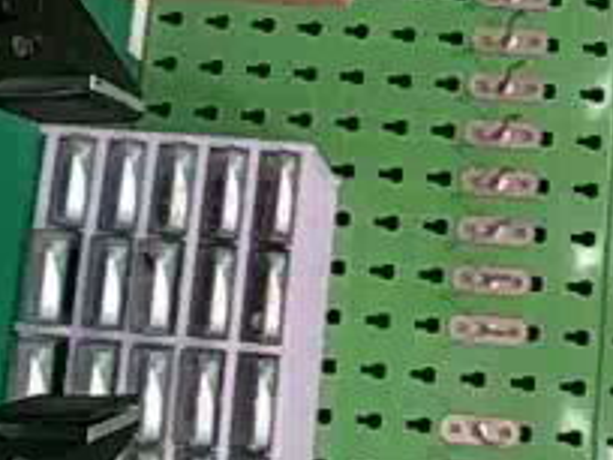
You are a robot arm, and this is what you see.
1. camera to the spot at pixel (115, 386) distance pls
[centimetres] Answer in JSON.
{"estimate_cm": 59.3}
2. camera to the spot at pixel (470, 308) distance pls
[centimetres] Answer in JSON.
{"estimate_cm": 70.6}
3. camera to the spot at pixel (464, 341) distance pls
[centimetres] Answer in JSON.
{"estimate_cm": 70.3}
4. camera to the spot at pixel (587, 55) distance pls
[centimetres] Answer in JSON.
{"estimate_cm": 71.5}
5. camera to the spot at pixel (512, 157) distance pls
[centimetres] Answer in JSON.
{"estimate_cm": 71.7}
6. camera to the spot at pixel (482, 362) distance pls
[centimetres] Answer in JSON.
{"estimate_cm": 69.6}
